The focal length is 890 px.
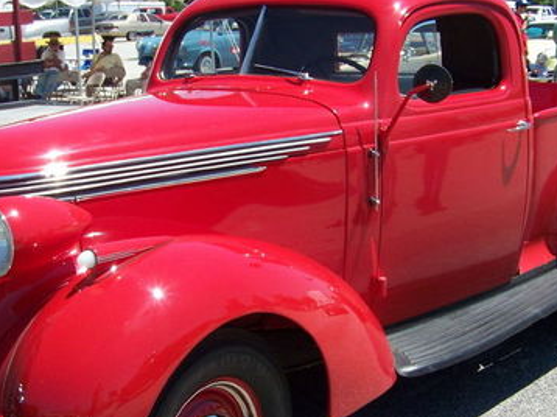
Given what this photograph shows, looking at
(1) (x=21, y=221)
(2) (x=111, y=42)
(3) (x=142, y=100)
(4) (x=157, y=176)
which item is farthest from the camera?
(2) (x=111, y=42)

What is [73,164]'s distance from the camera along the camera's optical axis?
2938mm

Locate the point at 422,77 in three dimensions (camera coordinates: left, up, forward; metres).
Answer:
(-0.60, 0.55, 3.72)

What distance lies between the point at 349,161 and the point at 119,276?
125 cm

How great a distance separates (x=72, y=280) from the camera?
2755 millimetres

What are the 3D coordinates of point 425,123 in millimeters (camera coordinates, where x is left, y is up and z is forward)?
(-645, 372, 3919)

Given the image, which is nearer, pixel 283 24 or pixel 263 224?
pixel 263 224

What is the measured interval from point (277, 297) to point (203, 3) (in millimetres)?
2036

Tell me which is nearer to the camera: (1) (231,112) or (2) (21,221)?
(2) (21,221)

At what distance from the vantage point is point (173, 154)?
3.16 meters

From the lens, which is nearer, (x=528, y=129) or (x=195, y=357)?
(x=195, y=357)

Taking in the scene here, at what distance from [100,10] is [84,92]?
34175mm

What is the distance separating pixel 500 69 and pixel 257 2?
1256mm

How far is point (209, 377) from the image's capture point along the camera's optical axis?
2.80 m

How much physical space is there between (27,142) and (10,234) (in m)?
0.48

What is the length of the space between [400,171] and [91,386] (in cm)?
184

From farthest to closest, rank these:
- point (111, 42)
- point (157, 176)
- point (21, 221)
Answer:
point (111, 42)
point (157, 176)
point (21, 221)

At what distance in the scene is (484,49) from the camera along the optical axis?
445cm

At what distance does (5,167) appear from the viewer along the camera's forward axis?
288cm

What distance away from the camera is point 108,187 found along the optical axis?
9.79 ft

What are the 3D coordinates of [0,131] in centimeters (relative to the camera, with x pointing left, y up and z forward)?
(100, 28, 318)

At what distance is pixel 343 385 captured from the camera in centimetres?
315

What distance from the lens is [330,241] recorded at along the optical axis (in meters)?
3.60
